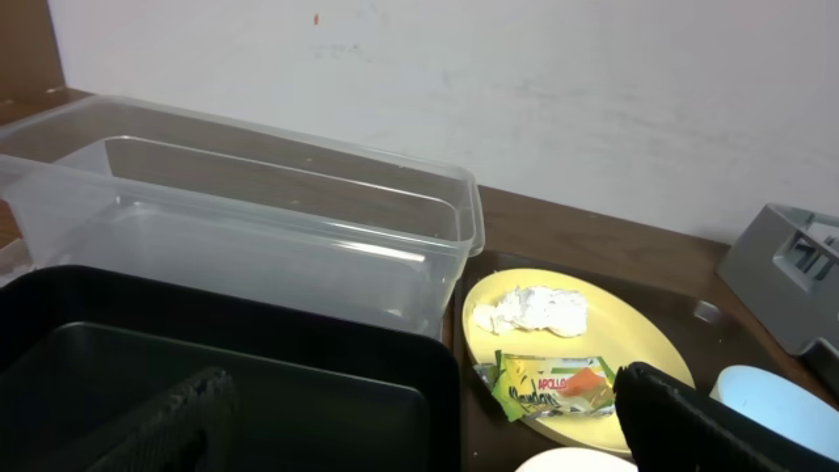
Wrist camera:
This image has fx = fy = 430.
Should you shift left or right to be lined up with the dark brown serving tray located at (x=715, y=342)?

The side of the gripper that the dark brown serving tray located at (x=715, y=342) is on is the right.

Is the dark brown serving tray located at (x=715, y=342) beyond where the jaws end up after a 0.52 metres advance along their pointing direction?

No

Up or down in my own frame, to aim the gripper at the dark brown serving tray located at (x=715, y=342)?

In the gripper frame, pointing straight at the dark brown serving tray located at (x=715, y=342) requires the gripper to move down.

